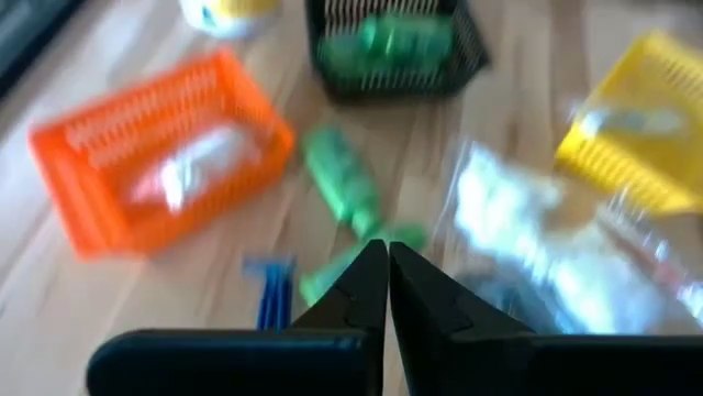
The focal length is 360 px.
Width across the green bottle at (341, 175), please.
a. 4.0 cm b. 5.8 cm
a. 4.0 cm
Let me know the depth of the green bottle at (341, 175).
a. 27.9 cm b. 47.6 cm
a. 27.9 cm
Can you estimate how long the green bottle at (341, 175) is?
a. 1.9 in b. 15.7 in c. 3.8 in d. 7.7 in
c. 3.8 in
